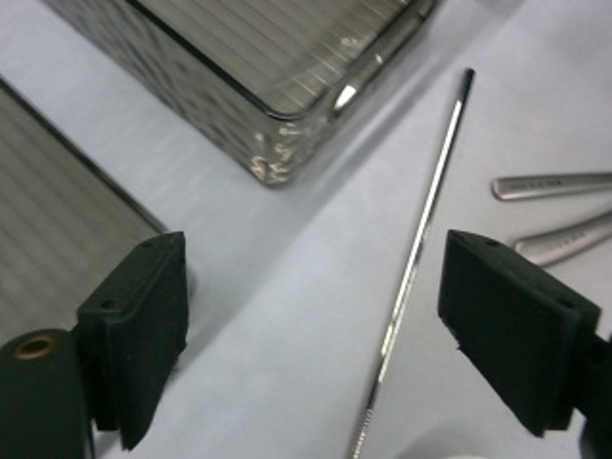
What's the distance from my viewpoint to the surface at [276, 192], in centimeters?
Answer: around 22 cm
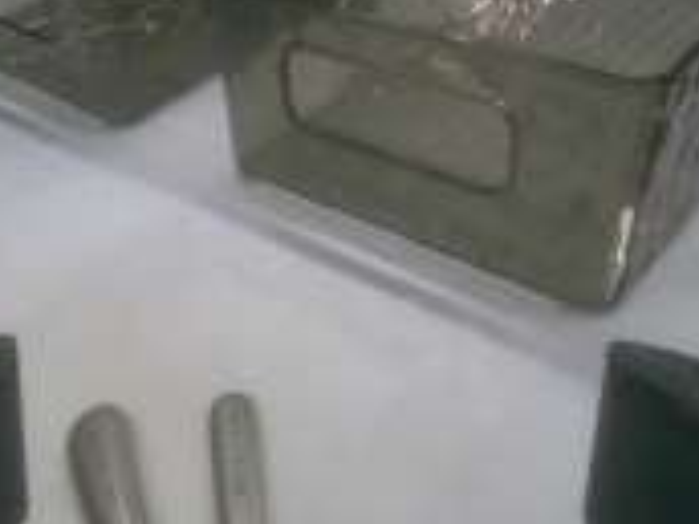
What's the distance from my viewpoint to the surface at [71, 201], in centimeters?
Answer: around 33 cm
